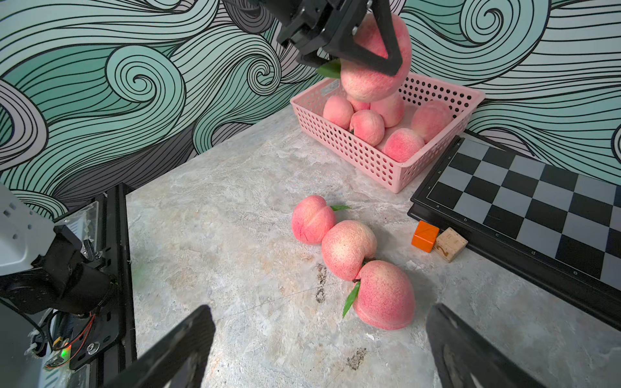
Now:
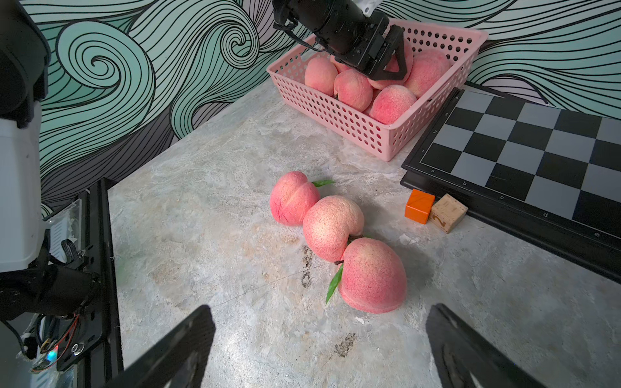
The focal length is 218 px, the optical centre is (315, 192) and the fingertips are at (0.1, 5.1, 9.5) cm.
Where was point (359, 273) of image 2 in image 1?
[376, 291]
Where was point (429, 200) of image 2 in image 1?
[434, 232]
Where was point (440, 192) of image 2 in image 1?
[443, 225]
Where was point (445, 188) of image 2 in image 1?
[448, 222]
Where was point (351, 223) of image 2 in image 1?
[367, 247]
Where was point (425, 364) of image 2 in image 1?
[429, 380]
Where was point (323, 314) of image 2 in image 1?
[336, 329]
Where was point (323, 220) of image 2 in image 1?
[343, 242]
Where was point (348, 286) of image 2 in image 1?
[365, 302]
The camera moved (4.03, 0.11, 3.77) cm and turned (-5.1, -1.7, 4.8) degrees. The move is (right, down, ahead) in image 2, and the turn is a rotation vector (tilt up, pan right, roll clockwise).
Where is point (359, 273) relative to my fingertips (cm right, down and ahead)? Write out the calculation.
Same point in image 1: (376, 291)
Lens distortion: small
With the camera's turn undone = (376, 291) rotated by (5.1, 1.7, -4.8) degrees = (388, 264)
Parallax in x = 388 − 359 = 29 px
Pixels from centre = 388 − 315 = 73 px
Depth = (focal length × move right − pixels from centre × move ahead) / parallax = (218 × 4.03 − 73 × 3.77) / 29 = (878.54 − 275.21) / 29 = 603.33 / 29 = 20.8 cm
Right of the camera ≈ 4.2 cm
Down from the camera ≈ 7.2 cm
Offset = (right, down, depth) − fingertips = (4.2, 7.2, 20.8) − (0.1, 5.1, 9.5) = (4.1, 2.1, 11.3) cm
If I closed now, would that point be between the fingertips? no
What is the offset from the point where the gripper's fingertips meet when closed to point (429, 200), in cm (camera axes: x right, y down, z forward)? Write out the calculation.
Same point in image 1: (434, 232)
Lens distortion: small
With the camera's turn undone = (434, 232) rotated by (5.1, 1.7, -4.8) degrees = (443, 202)
Parallax in x = 443 − 429 = 14 px
Pixels from centre = 443 − 315 = 128 px
Depth = (focal length × move right − pixels from centre × move ahead) / parallax = (218 × 4.03 − 128 × 3.77) / 14 = (878.54 − 482.56) / 14 = 395.98 / 14 = 28.3 cm
Right of the camera ≈ 14.6 cm
Down from the camera ≈ 1.0 cm
Offset = (right, down, depth) − fingertips = (14.6, 1.0, 28.3) − (0.1, 5.1, 9.5) = (14.5, -4.1, 18.8) cm
If I closed now, would that point be between the fingertips? no
